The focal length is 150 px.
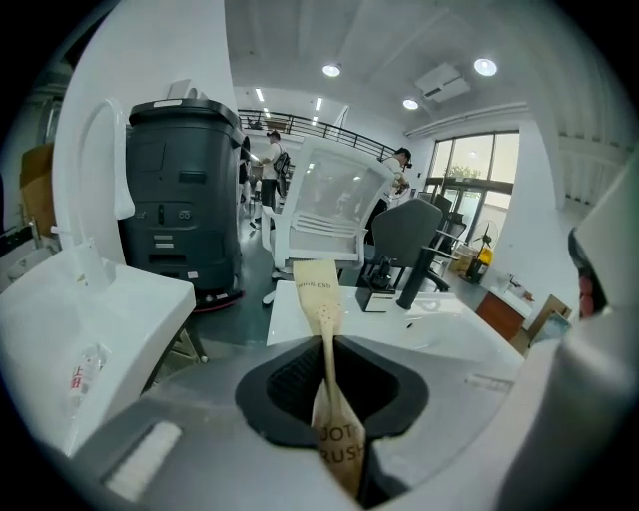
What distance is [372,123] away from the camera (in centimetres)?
415.1

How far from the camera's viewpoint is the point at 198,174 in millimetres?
462

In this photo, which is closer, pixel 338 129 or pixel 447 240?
pixel 447 240

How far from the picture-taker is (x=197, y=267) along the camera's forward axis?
23.63 inches

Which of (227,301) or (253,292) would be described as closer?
(227,301)

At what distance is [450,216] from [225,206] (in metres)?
2.798

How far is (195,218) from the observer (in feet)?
1.718

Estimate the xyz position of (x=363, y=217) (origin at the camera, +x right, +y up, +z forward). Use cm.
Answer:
(21.4, 21.8, 74.2)

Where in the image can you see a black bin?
(181, 211)

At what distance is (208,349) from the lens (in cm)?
51.6

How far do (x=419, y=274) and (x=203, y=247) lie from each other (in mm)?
838

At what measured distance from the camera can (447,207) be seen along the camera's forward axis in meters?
1.663

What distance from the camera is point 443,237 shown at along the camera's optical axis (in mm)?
1418

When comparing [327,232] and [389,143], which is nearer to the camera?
[327,232]

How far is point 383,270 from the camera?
315 millimetres

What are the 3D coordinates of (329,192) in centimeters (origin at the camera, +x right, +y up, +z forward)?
(3.1, 27.7, 58.6)

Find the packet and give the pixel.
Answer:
(321,299)

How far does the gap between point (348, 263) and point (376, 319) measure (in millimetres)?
459

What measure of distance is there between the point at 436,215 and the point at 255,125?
6.061 m
